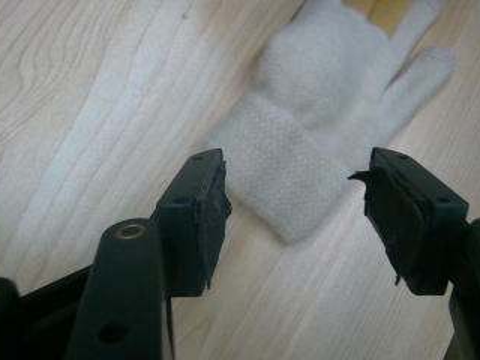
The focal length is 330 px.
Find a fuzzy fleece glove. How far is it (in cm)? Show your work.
Location: (335, 98)
Edges: (270, 40), (388, 143)
Size in pixels = √((388 - 270)² + (143 - 40)²) = 157 px
Real size ≈ 9.1 cm
Depth = focal length × real size / size in pixels = 330 × 9.1 / 157 = 19.1 cm
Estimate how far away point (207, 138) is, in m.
0.174
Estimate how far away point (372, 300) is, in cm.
18.3
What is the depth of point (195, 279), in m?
0.077
